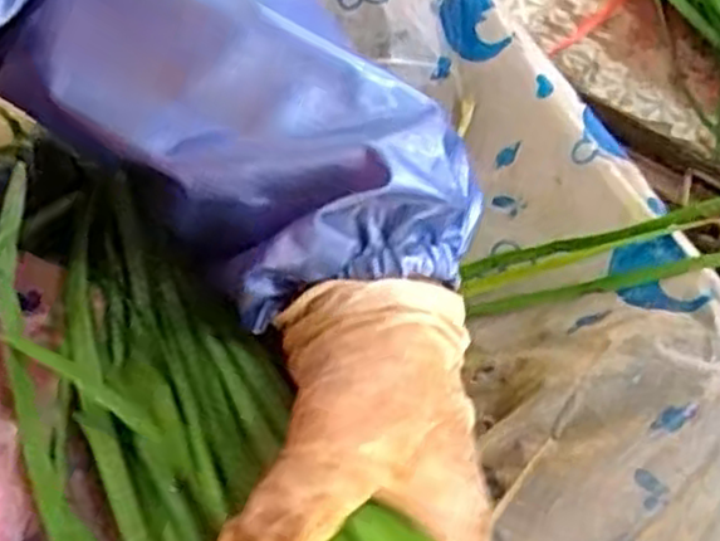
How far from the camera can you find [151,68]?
293 mm

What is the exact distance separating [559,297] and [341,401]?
0.182m

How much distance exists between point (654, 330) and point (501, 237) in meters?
0.097

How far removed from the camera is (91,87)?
11.59 inches

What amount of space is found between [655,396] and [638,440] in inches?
0.74

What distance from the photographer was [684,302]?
0.381 m

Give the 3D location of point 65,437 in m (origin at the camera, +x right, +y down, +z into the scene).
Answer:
(-0.088, 0.050, 0.291)

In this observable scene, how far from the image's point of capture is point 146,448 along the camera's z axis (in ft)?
0.933

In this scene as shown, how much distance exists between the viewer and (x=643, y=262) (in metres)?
0.404

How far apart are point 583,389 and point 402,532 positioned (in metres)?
0.121

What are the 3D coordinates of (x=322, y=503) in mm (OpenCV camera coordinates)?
(-9, 62, 254)

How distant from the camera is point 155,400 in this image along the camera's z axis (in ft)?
0.980

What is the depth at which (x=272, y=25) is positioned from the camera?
0.956 ft

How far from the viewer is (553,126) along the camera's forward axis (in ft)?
1.439

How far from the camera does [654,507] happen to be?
33.7cm

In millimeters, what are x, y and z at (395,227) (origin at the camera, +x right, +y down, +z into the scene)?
(12, -14, 283)

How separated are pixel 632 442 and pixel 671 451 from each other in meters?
0.016

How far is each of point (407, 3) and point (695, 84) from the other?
283mm
